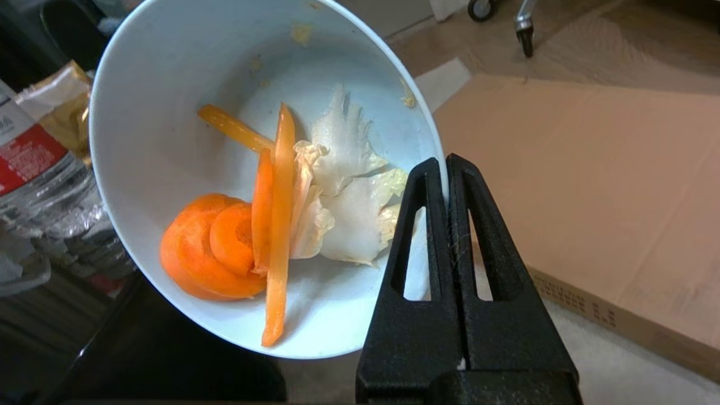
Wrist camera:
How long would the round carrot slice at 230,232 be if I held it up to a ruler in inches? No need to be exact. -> 1 inch end to end.
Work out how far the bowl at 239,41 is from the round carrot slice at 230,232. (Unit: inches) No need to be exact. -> They're about 3 inches apart.
